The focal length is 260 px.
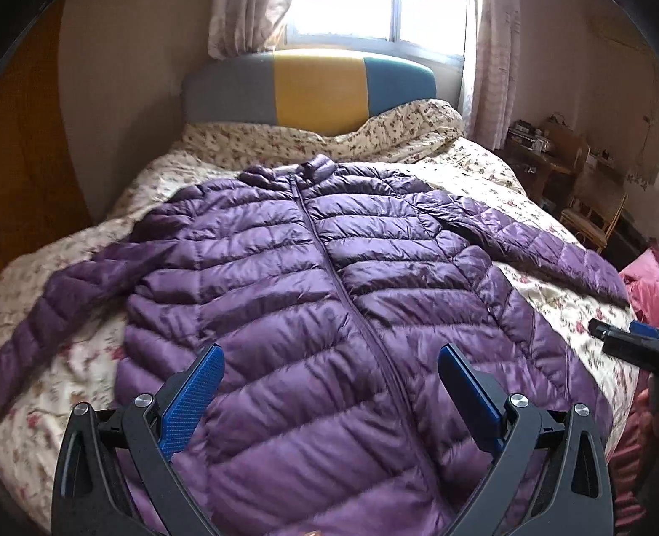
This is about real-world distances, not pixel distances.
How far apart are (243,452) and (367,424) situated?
0.267 ft

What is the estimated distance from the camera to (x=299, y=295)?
229 mm

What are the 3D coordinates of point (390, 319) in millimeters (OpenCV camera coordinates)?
(52, 43, 212)

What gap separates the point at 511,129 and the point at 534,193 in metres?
0.461

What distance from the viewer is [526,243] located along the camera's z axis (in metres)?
0.323

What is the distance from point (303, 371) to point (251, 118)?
0.981 meters

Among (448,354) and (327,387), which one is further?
(327,387)

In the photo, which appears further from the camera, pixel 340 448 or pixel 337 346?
pixel 337 346

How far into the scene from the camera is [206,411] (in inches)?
5.72

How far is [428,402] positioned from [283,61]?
1.128 meters

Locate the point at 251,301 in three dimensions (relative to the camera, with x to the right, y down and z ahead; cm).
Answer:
(-6.9, 2.9, 22.0)

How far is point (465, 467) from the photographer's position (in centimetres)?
11.0

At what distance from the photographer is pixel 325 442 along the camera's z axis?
0.438 ft

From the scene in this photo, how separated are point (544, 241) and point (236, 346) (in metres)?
0.477

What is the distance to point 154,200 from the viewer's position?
1.625 ft

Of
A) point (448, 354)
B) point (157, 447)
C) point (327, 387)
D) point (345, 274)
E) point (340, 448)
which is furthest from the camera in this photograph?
point (345, 274)

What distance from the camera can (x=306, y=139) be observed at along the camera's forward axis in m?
0.879

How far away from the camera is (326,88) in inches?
33.69

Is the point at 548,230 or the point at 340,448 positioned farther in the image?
the point at 548,230

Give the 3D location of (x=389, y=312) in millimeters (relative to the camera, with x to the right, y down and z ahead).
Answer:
(51, 38, 217)

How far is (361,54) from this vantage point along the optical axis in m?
0.843

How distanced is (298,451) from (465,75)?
168.4 cm

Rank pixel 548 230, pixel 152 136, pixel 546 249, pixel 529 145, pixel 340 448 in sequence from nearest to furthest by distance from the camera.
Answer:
pixel 340 448 < pixel 546 249 < pixel 548 230 < pixel 152 136 < pixel 529 145
